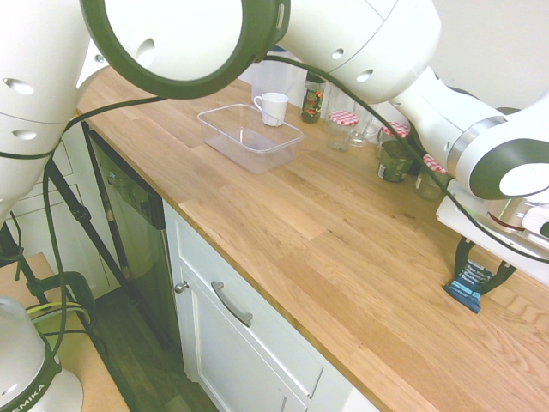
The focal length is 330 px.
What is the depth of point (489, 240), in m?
0.52
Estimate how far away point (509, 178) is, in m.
0.37
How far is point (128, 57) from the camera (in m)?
0.18
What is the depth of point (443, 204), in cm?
56.7
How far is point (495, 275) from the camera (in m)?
0.54
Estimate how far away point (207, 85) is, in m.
0.20
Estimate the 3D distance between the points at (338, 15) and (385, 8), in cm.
3.4
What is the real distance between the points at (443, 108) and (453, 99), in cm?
1.6
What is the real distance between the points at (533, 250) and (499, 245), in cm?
4.3
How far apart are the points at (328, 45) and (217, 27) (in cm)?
11.5
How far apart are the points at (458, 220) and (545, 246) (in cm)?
12.3
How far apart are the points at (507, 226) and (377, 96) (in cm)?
32.6
